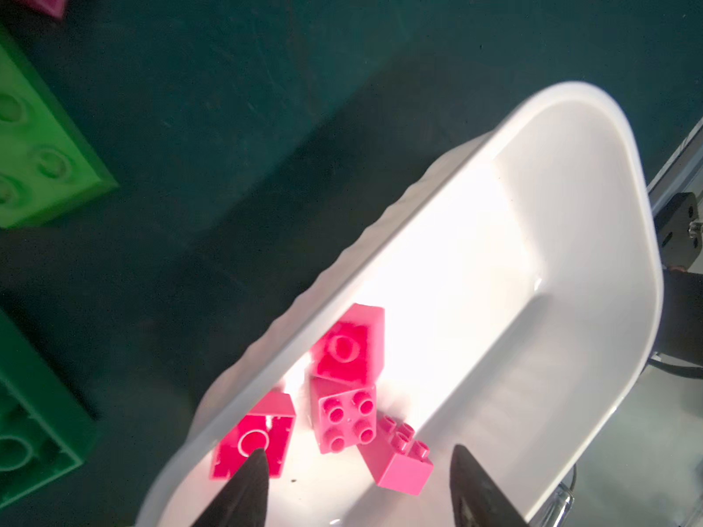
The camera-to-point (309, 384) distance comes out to 15.5 cm.
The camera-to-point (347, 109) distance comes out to 14.6 cm.
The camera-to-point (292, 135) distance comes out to 14.0 cm.
